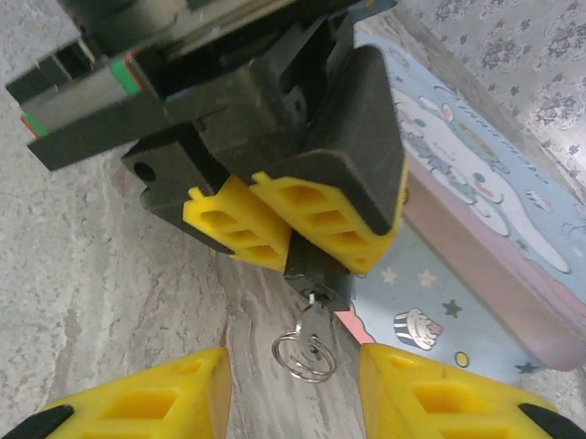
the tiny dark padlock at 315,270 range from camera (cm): 12.0
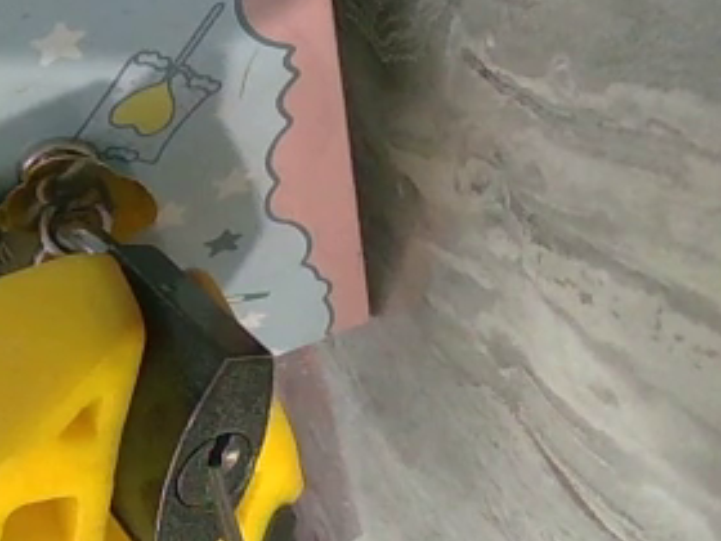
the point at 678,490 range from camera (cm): 11.1
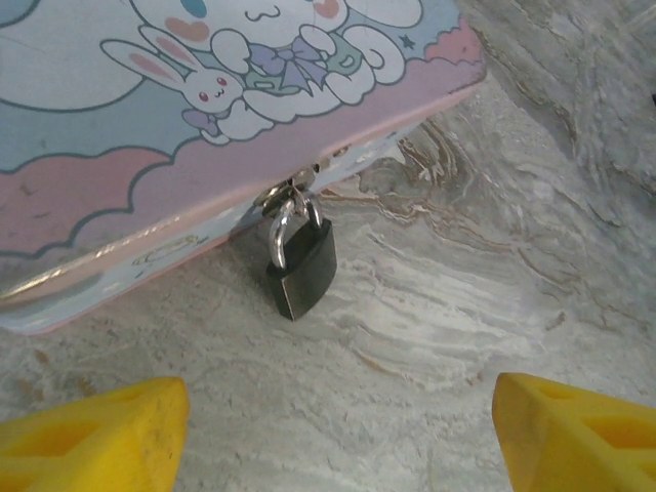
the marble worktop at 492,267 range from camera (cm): 23.0
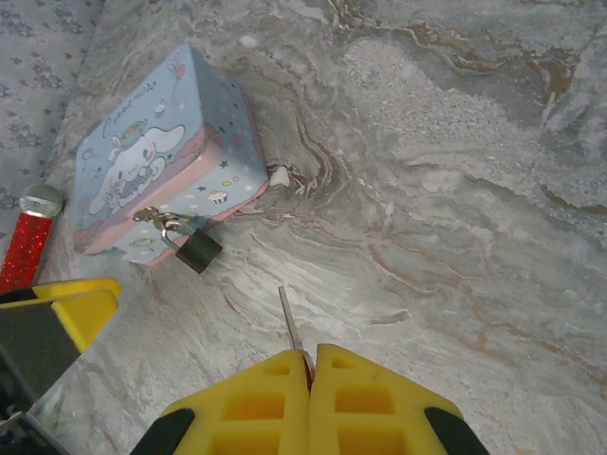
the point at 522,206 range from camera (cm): 20.3
